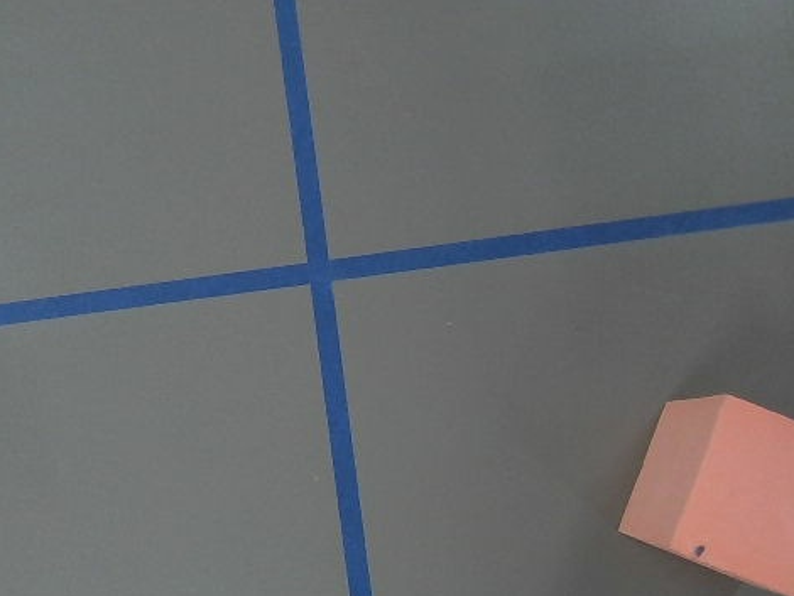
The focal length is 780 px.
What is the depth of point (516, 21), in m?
0.36
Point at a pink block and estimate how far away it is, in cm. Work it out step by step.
Position in the image: (749, 493)
Opposite edges: (719, 570), (778, 413)
Size in the image = sqrt((778 - 719)^2 + (570 - 413)^2) = 168 px
Real size: about 6.2 cm
Depth = focal length * real size / size in the image = 780 * 6.2 / 168 = 28.8 cm
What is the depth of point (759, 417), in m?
0.29
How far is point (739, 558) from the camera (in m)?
0.29
